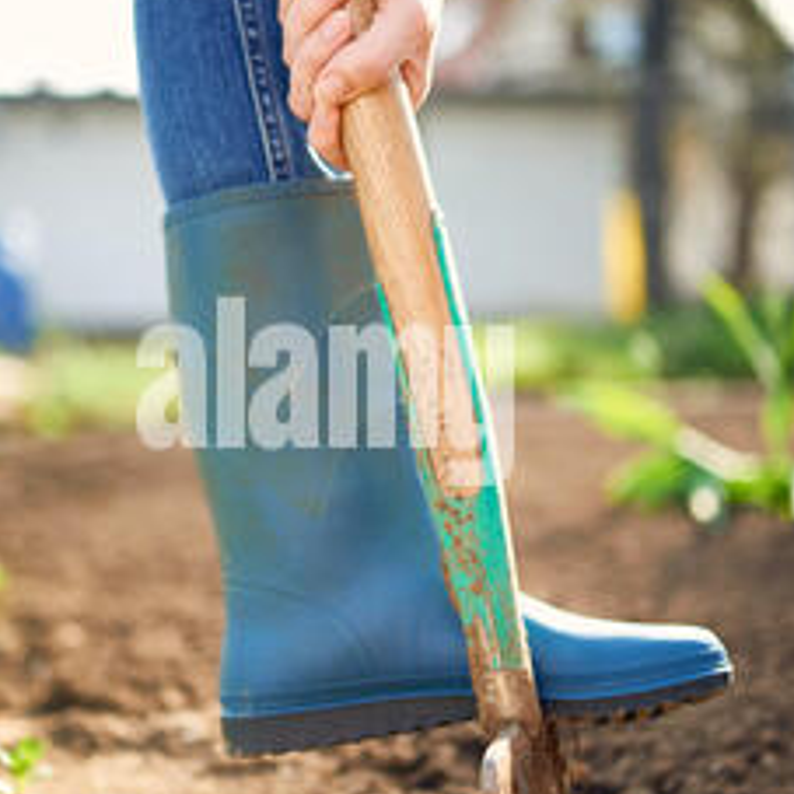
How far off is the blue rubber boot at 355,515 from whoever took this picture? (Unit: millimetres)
1158
